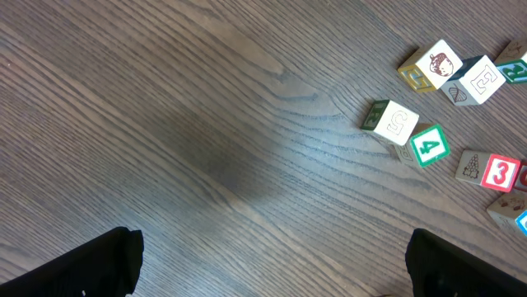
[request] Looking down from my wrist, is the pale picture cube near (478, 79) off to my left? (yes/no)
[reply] No
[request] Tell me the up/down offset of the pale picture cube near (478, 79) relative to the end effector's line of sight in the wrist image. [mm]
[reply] 26 up
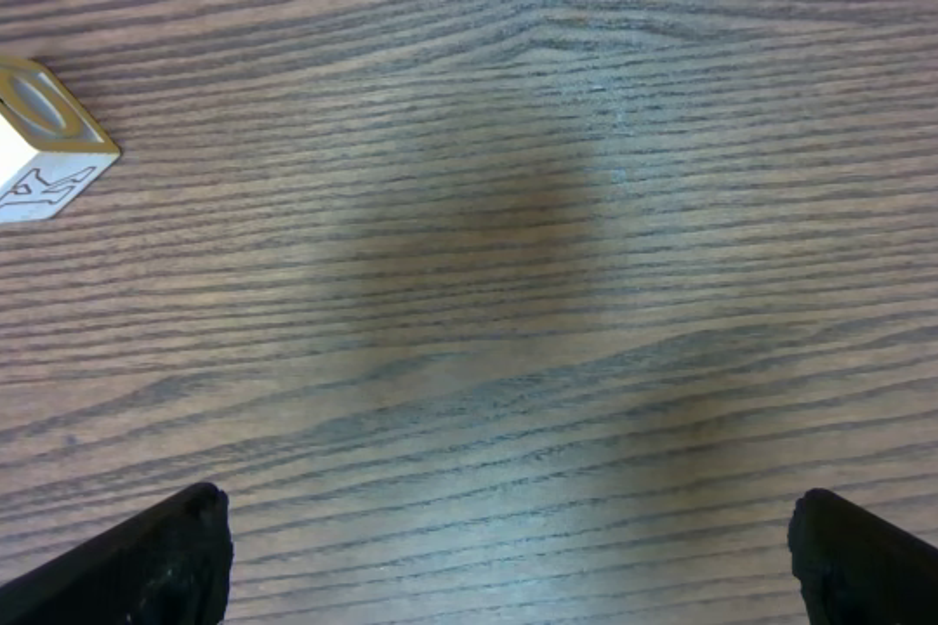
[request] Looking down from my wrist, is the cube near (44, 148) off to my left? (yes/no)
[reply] Yes
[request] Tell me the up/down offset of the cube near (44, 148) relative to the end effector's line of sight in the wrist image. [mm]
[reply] 51 up
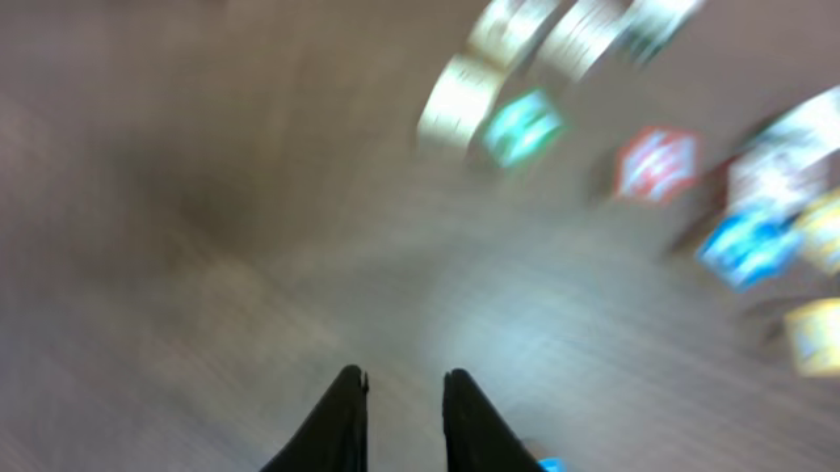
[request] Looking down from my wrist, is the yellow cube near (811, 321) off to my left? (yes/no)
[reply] No
